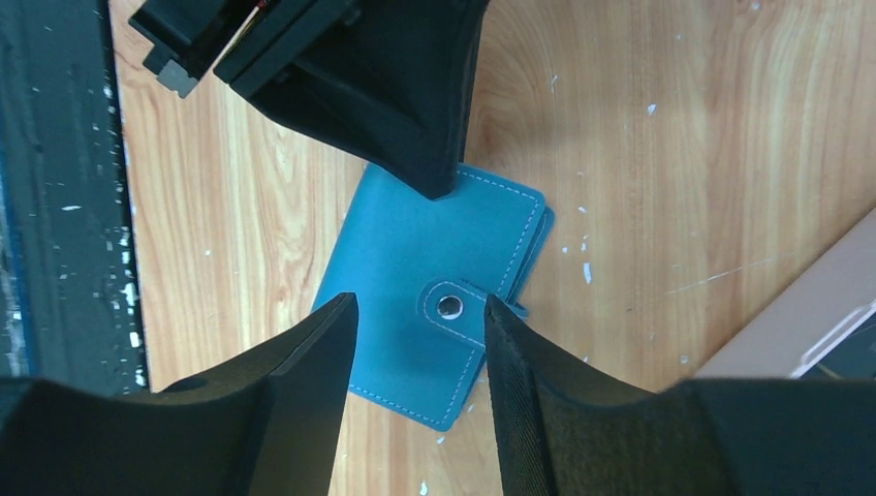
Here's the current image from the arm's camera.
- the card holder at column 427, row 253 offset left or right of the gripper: 0.003 m right
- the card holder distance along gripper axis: 0.029 m
